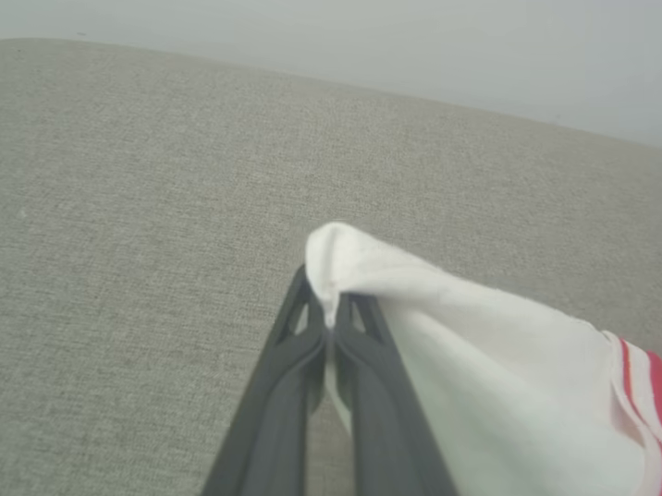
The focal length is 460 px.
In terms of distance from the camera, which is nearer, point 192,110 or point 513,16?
point 192,110

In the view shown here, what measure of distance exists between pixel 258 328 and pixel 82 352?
71 mm

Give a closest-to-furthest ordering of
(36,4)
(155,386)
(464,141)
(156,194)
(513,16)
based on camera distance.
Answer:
(155,386) → (156,194) → (464,141) → (513,16) → (36,4)

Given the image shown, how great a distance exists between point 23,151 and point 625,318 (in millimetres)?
363

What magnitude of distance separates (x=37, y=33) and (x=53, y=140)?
1.438 ft

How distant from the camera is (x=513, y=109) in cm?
59.1

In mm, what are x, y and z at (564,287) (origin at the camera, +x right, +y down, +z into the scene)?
(132, 22, 249)

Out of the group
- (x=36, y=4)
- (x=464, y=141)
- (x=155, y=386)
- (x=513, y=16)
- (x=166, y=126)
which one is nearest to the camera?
(x=155, y=386)

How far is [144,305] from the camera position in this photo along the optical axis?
8.08 inches

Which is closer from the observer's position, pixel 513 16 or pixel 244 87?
pixel 244 87

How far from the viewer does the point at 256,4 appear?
543 mm

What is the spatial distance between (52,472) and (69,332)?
0.184ft

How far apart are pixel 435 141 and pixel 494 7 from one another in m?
0.274

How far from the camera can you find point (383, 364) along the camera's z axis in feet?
0.242

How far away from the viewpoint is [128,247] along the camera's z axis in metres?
0.228

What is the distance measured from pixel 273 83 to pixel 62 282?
260 millimetres

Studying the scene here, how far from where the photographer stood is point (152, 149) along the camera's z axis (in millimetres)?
291

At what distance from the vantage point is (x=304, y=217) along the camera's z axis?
0.858 feet

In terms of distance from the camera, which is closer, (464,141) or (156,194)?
(156,194)

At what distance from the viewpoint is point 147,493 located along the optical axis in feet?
0.515

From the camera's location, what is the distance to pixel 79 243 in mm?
226

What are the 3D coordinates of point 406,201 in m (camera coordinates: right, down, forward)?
(0.049, -0.030, 0.287)

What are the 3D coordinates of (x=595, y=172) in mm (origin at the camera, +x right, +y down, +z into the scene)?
(216, -62, 356)
